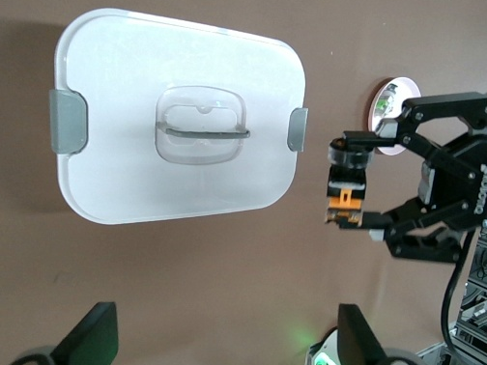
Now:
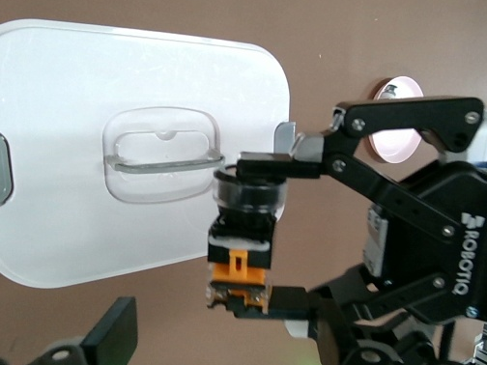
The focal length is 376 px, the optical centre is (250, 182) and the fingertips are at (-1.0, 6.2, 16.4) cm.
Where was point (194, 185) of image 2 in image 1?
[223, 153]
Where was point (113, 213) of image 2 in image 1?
[159, 169]
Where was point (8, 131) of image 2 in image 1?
[88, 95]
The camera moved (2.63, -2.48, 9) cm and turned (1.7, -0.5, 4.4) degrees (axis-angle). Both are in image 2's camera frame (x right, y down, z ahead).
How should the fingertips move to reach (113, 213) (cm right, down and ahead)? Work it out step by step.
In image 1: (159, 169)
Lens distortion: small
With the camera's turn undone = (159, 169) rotated by (-1.7, 0.5, -4.4) degrees = (162, 187)
Parallax in x = 162 − 113 = 49 px
Pixels from centre = 162 − 250 = -88 px
Depth = (focal length × move right − pixels from centre × move ahead) ÷ parallax = (376 × 2.63 − (-88) × 9) ÷ 49 = (988.88 − (-792)) ÷ 49 = 1780.88 ÷ 49 = 36.3 cm
Right of the camera = (x − centre x) × depth ÷ focal length = (113 − 250) × 36.3 ÷ 376 = -13.2 cm
Down from the camera = (y − centre y) × depth ÷ focal length = (213 − 182) × 36.3 ÷ 376 = 3.0 cm
From the fingertips = (right, down, depth) − fingertips = (-13.2, 3.0, 36.3) − (-1.0, 6.2, 16.4) = (-12.2, -3.2, 19.9) cm
If I closed now, would that point be between the fingertips? no
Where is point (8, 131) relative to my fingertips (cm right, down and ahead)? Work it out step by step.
In image 1: (88, 95)
Lens distortion: small
With the camera's turn undone = (88, 95) rotated by (-1.7, 0.5, -4.4) degrees = (87, 119)
Parallax in x = 87 − 8 = 79 px
Pixels from centre = 87 − 250 = -163 px
Depth = (focal length × move right − pixels from centre × move ahead) ÷ parallax = (376 × 2.63 − (-163) × 9) ÷ 79 = (988.88 − (-1467)) ÷ 79 = 2455.88 ÷ 79 = 31.1 cm
Right of the camera ≈ -20.3 cm
Down from the camera ≈ -4.3 cm
From the fingertips = (right, down, depth) − fingertips = (-20.3, -4.3, 31.1) − (-1.0, 6.2, 16.4) = (-19.3, -10.5, 14.7) cm
If I closed now, would that point be between the fingertips? no
